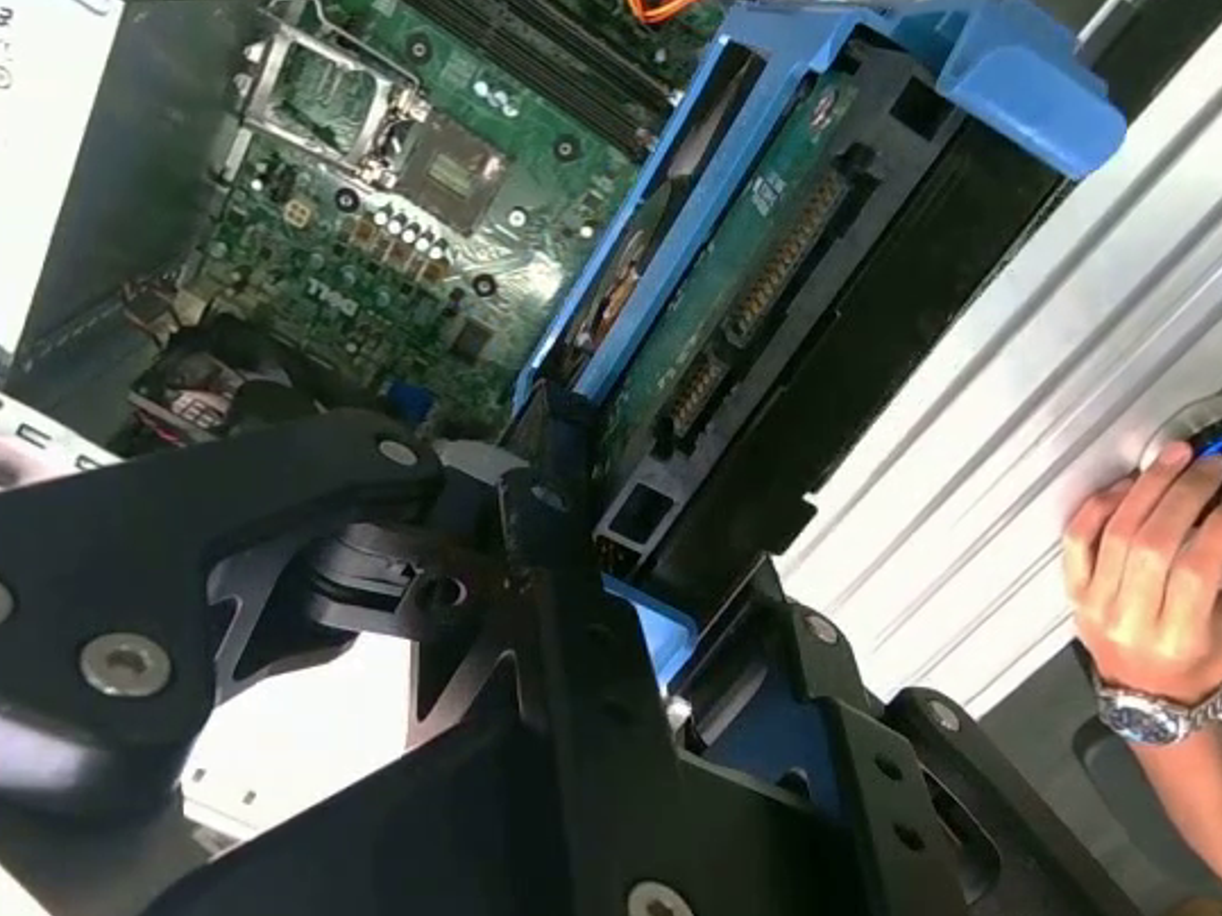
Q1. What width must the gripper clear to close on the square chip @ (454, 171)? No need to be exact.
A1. Best guess: 41 mm.

